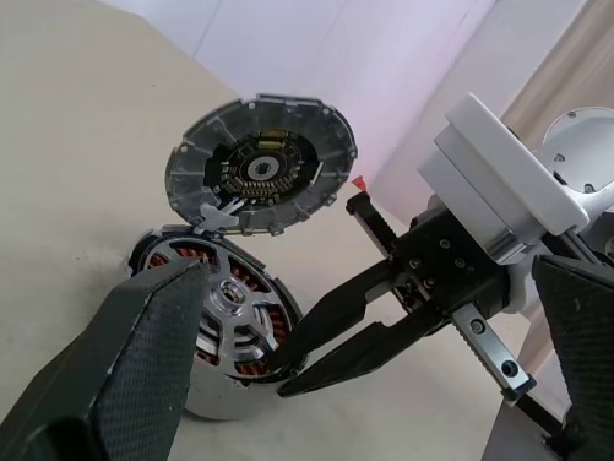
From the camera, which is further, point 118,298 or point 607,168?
point 607,168

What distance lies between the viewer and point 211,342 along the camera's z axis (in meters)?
0.201

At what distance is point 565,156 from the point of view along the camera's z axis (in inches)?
8.43

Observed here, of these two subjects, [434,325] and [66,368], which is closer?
[66,368]

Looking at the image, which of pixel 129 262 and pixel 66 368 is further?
pixel 129 262

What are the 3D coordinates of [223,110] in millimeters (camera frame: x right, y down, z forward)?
(-30, -43, 172)

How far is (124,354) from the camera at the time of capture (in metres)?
0.065

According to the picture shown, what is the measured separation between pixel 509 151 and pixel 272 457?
15.5 cm

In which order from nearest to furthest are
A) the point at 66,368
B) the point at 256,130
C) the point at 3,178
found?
the point at 66,368
the point at 256,130
the point at 3,178

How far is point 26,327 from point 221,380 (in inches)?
3.11

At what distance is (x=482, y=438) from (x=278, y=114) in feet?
0.826

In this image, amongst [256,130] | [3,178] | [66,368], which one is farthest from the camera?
[3,178]

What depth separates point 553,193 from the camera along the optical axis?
144mm

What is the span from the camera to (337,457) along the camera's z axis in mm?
225

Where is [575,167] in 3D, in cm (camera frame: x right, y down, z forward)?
(11.9, -2.8, 20.9)

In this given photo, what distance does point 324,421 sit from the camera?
241mm

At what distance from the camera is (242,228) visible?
23.5cm

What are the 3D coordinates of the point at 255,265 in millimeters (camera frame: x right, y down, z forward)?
(-27, 18, 248)

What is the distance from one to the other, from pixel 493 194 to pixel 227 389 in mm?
129

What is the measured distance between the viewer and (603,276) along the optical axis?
79mm

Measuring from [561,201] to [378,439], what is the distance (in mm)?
167

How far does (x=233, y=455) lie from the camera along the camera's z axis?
0.636ft

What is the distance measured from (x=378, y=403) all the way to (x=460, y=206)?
157 millimetres
